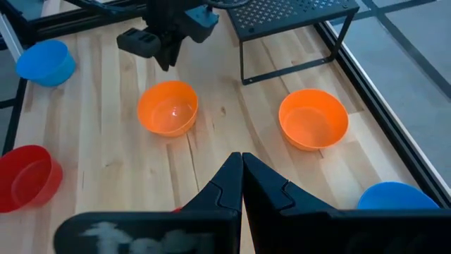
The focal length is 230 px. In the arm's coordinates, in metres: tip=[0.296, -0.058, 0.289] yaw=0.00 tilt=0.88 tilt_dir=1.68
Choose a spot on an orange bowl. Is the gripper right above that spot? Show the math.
Orange bowl: pixel (313, 121)
Going straight down, the gripper lands at: (254, 228)
Gap right in the picture ≈ 0.126 m
Gap up in the picture ≈ 0.189 m
Picture right, in the arm's axes = (cos(yaw), sin(yaw)) = (cos(0.00), sin(0.00)) = (1.000, 0.000)
Picture up, in the arm's axes = (-sin(yaw), cos(yaw)) = (0.000, 1.000)
Move = gap right × picture right + gap up × picture up = 0.126 × (1.000, 0.000) + 0.189 × (0.000, 1.000) = (0.126, 0.189) m
Goal = tip + move = (0.296, -0.058) + (0.126, 0.189) = (0.422, 0.131) m
Distance to move = √(0.126² + 0.189²) = 0.227 m
Lined up (within 0.02 m)? 0.227 ≥ 0.02, so no
